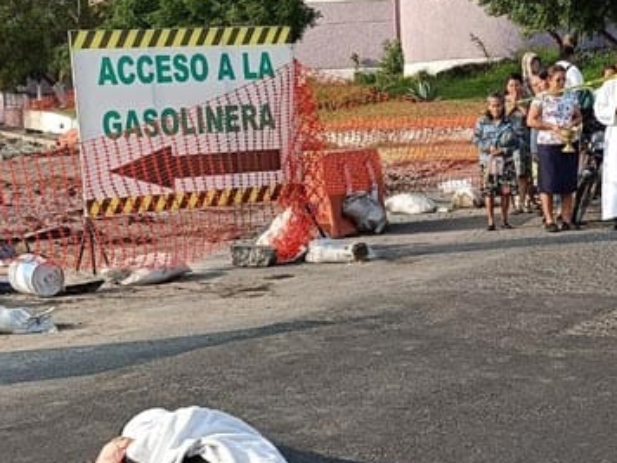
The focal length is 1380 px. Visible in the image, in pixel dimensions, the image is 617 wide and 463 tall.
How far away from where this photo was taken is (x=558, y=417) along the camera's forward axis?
6.29 m

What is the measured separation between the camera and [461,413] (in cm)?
644

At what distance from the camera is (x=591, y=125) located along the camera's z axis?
50.0 feet

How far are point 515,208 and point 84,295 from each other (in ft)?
22.6

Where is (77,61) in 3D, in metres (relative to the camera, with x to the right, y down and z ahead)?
(-2.26, -1.66, 13.68)

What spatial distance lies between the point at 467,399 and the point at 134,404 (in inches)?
66.6

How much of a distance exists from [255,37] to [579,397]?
27.4ft

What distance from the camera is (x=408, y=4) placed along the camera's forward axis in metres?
61.0

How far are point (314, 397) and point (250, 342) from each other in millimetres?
1709

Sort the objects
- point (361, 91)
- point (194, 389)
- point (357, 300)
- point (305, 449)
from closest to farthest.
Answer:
point (305, 449), point (194, 389), point (357, 300), point (361, 91)

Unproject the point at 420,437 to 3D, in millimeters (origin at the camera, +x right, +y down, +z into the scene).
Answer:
(495, 913, 6056)

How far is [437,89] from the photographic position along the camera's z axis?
2089 inches

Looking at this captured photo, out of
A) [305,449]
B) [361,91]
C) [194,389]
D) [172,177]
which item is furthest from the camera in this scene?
[361,91]

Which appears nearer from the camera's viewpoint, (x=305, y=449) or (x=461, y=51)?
(x=305, y=449)

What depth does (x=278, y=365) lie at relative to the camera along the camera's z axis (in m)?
7.81

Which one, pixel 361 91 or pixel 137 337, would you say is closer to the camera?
pixel 137 337

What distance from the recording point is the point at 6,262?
1379 centimetres

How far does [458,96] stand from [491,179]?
120 feet

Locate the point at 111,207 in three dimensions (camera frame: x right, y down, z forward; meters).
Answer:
(-1.92, -0.23, 13.63)

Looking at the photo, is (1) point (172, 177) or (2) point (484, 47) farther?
(2) point (484, 47)

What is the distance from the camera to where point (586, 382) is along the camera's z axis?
22.9ft

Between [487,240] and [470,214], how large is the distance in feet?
11.1

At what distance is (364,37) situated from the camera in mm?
70420
